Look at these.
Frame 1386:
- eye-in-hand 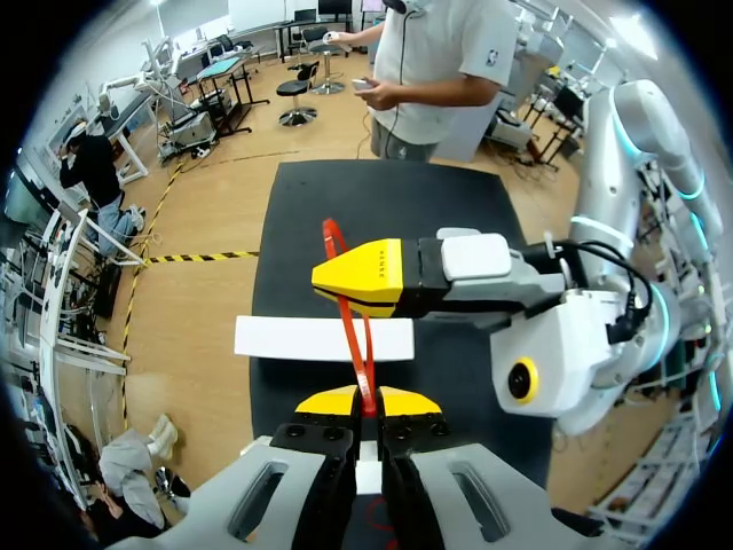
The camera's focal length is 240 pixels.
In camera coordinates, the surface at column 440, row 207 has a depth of 23.0 inches.
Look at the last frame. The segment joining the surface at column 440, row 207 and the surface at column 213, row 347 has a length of 51.6 inches.
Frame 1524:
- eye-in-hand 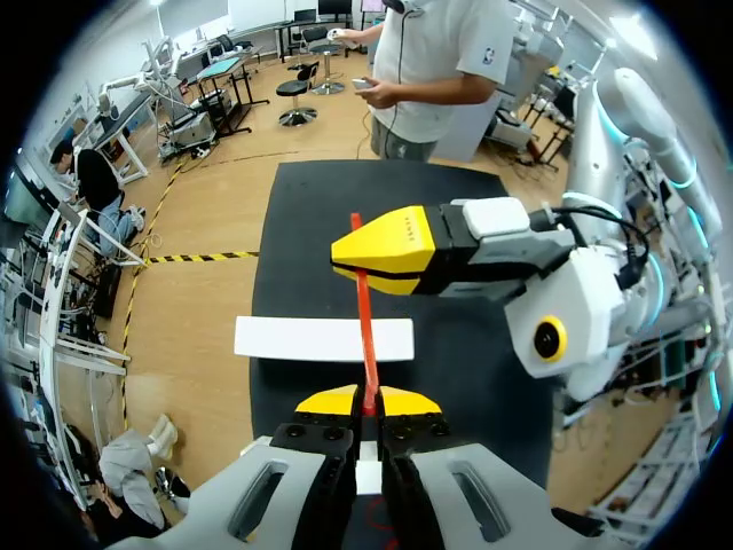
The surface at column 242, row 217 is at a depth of 55.6 inches.
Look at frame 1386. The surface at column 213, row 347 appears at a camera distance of 43.9 inches.
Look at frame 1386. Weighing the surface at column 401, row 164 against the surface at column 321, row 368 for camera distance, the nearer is the surface at column 321, row 368.
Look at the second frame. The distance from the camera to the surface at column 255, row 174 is 61.0 inches.
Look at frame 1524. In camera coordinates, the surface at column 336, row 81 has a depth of 85.8 inches.
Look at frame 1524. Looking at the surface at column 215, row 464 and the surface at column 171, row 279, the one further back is the surface at column 171, row 279.
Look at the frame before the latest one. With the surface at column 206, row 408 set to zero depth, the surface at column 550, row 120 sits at 61.8 inches.
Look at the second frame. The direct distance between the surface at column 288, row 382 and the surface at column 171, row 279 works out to 57.4 inches.
